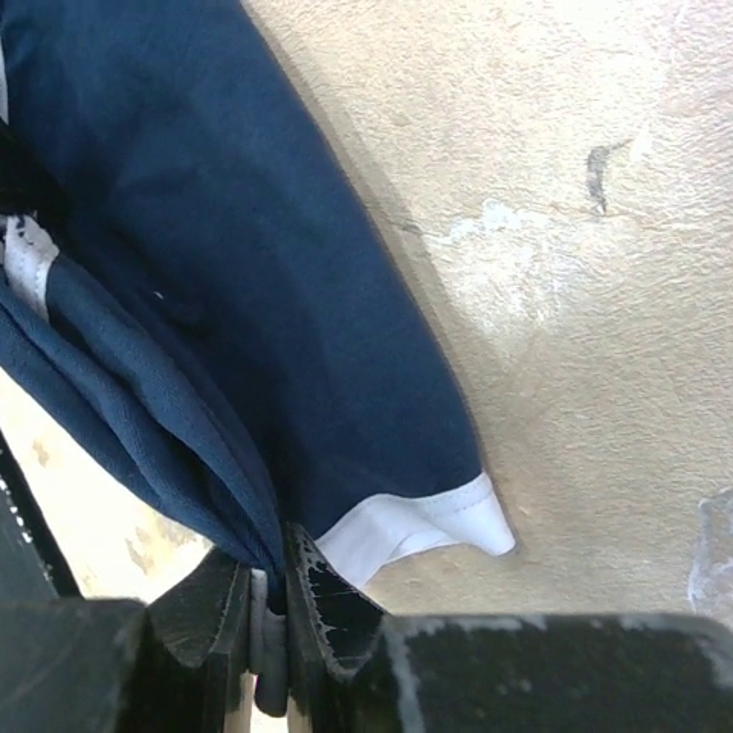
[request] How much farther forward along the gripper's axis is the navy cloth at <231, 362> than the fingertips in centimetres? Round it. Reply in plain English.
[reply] The forward offset of the navy cloth at <231, 362> from the gripper's fingertips along the approach axis is 4 centimeters.
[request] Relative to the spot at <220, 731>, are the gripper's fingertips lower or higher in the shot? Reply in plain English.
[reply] In the shot, the gripper's fingertips appear higher than the spot at <220, 731>.
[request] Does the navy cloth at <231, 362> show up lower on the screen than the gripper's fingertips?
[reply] No.
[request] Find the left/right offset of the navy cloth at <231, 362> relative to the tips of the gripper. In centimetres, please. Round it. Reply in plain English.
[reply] The lateral move that lines the hand up with the navy cloth at <231, 362> is 1 centimeter left.
